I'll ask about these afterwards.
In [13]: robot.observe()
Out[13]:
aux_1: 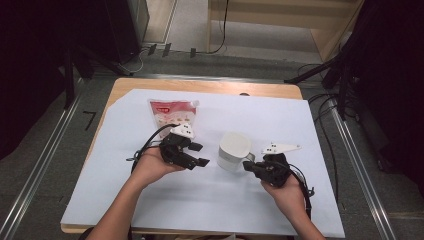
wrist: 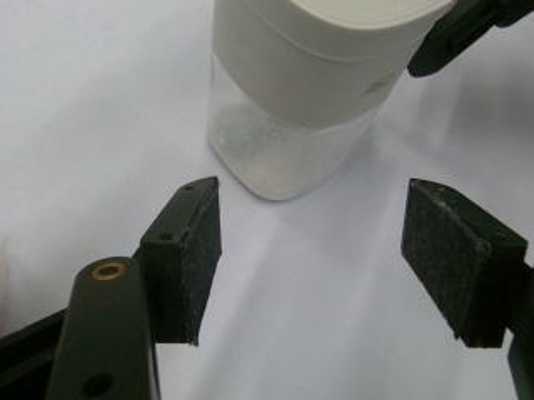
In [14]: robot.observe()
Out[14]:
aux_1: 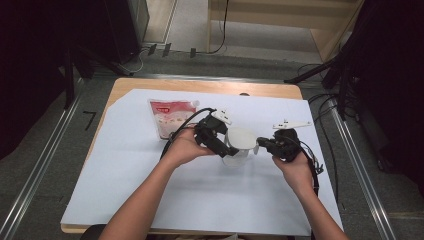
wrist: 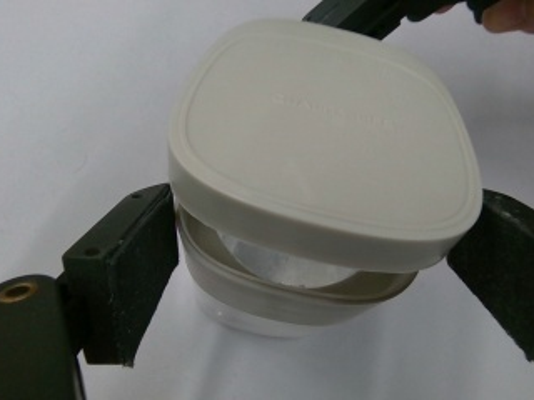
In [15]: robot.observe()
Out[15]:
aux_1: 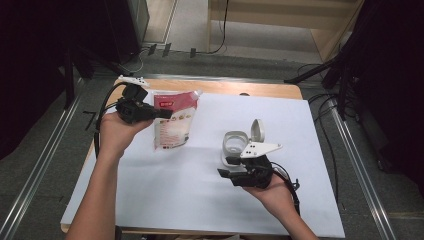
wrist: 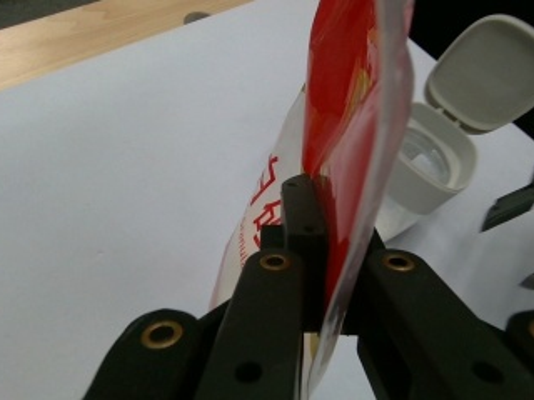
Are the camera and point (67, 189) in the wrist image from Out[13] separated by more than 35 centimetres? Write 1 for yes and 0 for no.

0

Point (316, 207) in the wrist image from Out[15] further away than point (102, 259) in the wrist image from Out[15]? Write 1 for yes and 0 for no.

0

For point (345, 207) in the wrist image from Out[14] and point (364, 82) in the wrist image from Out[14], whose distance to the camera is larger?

point (364, 82) in the wrist image from Out[14]

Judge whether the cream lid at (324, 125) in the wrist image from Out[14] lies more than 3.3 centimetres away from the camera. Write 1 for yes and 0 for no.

1

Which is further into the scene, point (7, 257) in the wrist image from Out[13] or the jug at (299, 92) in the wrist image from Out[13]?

point (7, 257) in the wrist image from Out[13]

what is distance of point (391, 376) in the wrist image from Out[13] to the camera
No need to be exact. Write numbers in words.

seventeen centimetres

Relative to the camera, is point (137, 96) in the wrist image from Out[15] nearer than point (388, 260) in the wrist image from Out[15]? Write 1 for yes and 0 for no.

0

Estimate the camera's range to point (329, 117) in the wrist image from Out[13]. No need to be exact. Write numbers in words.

fifteen centimetres

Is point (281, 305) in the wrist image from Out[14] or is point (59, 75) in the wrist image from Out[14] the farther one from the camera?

point (59, 75) in the wrist image from Out[14]

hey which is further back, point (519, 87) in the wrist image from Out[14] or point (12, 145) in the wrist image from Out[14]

point (519, 87) in the wrist image from Out[14]

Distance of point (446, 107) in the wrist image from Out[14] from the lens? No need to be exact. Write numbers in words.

nine centimetres

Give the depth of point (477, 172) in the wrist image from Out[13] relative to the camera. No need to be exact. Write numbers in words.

twenty-four centimetres

